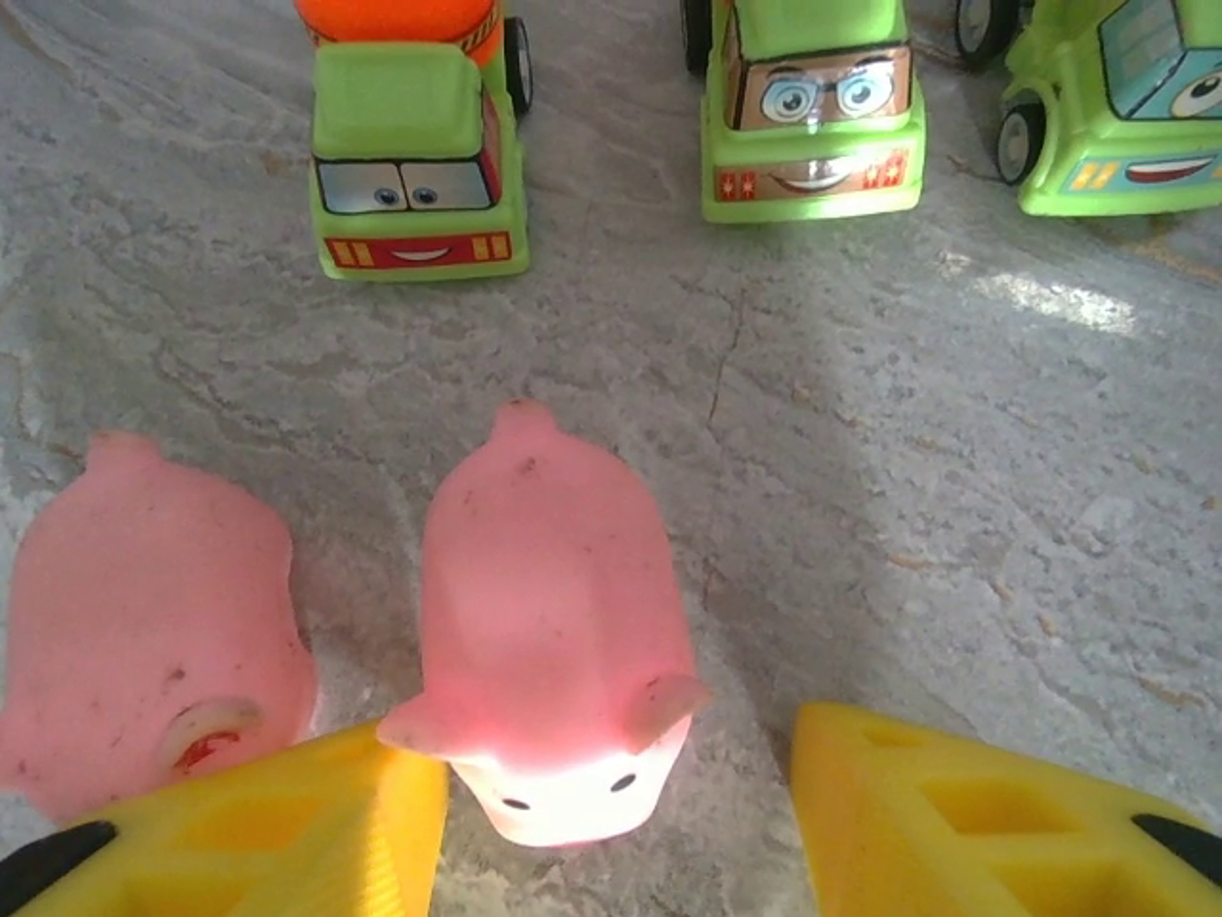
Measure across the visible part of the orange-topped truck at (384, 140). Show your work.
Physical span ≈ 2.7 cm
Endpoints: (312, 140), (518, 140)
Span in the image = 518 − 312 = 206 px
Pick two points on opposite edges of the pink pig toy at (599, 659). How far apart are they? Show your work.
Physical span ≈ 3.3 cm
Endpoints: (422, 570), (697, 708)
Span in the image = √((697 − 422)² + (708 − 570)²) = 308 px
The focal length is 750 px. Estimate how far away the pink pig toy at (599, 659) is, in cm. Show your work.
Depth = focal length × physical span / span in the image = 750 × 3.3 / 308 = 8.0 cm
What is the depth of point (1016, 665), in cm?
9.6
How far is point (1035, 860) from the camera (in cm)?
5.8
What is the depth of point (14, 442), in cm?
11.2
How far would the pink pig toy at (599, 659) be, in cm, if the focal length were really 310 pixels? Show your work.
Depth = focal length × physical span / span in the image = 310 × 3.3 / 308 = 3.3 cm
